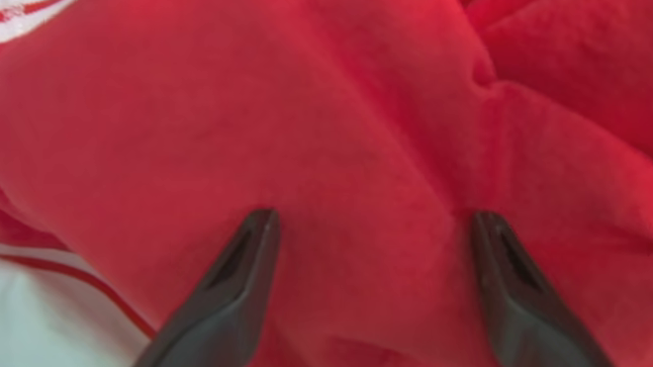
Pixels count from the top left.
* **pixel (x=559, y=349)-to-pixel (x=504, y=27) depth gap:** 1.4 inches.
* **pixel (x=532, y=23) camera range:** 4.0 inches.
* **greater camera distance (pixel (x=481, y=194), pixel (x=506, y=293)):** Pixel (x=481, y=194).
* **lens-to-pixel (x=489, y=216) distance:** 3.9 inches.
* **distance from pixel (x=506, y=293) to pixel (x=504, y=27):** 2.3 inches.
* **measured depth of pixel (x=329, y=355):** 4.3 inches.
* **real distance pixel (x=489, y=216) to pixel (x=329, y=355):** 1.9 inches.
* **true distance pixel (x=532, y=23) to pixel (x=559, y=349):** 2.7 inches.
